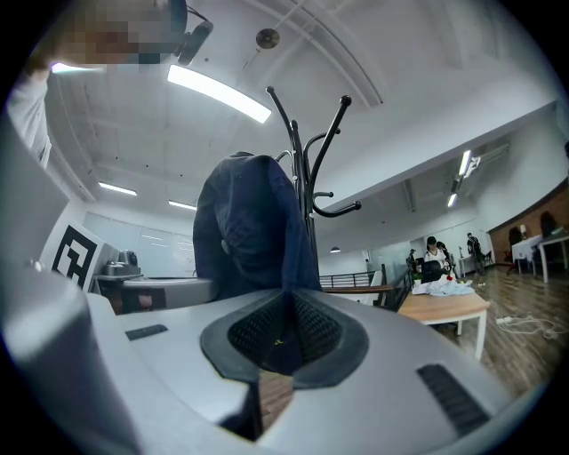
- measured depth of the surface at (320,201) (feet): 7
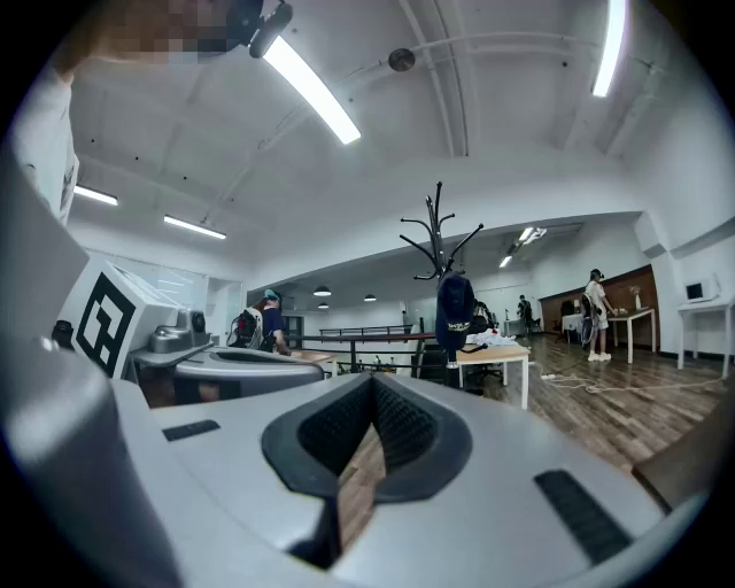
- measured depth of the surface at (465,312) (feet): 2
